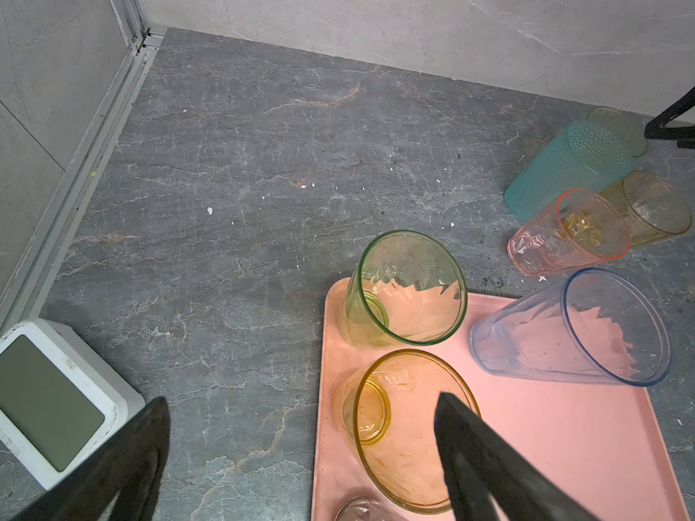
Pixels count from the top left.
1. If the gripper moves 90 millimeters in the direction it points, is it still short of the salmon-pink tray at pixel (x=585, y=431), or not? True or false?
True
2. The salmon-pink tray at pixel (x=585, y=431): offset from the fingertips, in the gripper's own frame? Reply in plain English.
In the end effector's own frame, reaching the salmon-pink tray at pixel (x=585, y=431) takes a move of 312 millimeters right, 227 millimeters down and 138 millimeters forward.
